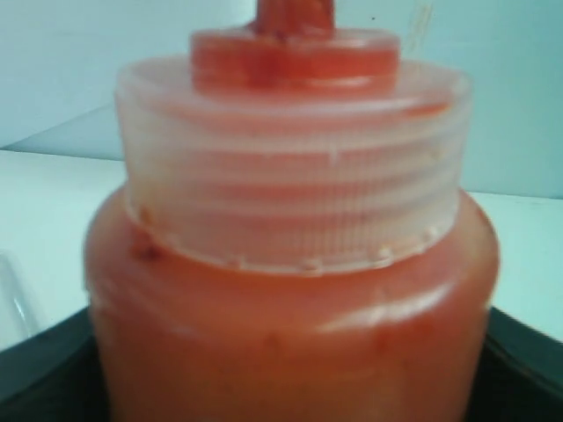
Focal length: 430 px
I want to know how far the spot at (x=549, y=179) is from the camera.
a: 47 centimetres
b: 117 centimetres
c: 30 centimetres
d: 74 centimetres

a

I want to know how far the spot at (x=172, y=24) is from the camera.
a: 44 centimetres
b: 62 centimetres

a

I want to know how far the spot at (x=41, y=131) is from the camera.
a: 16 centimetres
b: 30 centimetres
c: 96 centimetres
d: 54 centimetres

d

